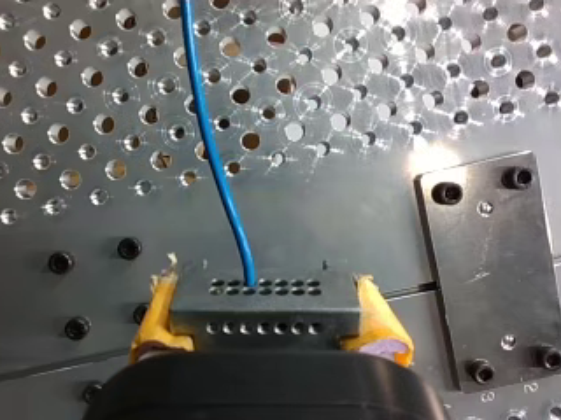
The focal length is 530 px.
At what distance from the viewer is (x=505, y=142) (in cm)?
23.6

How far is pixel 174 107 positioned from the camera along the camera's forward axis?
227 millimetres

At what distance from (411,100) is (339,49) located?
3.8 cm

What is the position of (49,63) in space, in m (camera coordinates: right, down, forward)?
(-0.098, -0.062, 0.223)

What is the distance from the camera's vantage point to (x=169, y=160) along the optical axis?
0.230 metres

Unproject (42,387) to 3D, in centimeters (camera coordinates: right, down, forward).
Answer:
(-10.7, 8.0, 23.3)

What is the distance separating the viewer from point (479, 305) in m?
0.236

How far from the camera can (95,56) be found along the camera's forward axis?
224 mm

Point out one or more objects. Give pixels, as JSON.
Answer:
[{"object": "dark connector", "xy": [263, 303]}]

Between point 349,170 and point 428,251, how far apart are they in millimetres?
50

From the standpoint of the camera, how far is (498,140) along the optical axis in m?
0.235

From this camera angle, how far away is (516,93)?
23.4cm

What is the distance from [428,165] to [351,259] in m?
0.053

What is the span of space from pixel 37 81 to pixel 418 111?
164 mm

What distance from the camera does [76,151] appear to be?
8.90 inches
